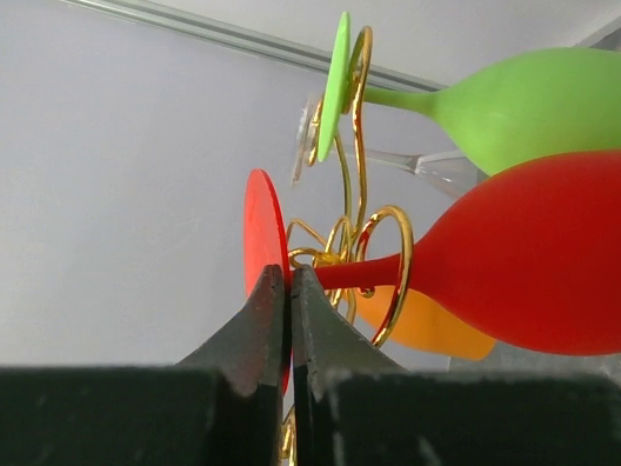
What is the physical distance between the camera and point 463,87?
252mm

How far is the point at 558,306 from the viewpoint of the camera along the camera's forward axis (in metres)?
0.163

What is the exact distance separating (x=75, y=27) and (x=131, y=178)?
273 millimetres

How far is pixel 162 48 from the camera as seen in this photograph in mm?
854

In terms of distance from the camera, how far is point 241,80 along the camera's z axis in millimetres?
875

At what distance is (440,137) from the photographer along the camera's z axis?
93.7cm

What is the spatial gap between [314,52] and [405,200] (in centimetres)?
30.6

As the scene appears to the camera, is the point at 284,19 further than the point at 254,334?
Yes

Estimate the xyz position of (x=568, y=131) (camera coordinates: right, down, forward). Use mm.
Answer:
(117, -46, 233)

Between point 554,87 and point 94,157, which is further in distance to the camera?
point 94,157

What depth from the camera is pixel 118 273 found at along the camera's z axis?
0.819 meters

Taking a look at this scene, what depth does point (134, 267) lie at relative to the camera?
0.824 metres

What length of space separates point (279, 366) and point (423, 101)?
208 millimetres

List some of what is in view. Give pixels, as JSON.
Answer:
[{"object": "red wine glass", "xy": [599, 251]}]

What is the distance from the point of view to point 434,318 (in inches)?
14.60

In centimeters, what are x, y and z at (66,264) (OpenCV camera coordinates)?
(-39.3, 5.0, 80.5)

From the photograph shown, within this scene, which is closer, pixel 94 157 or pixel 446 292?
pixel 446 292

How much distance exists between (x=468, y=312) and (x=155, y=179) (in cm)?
74.5
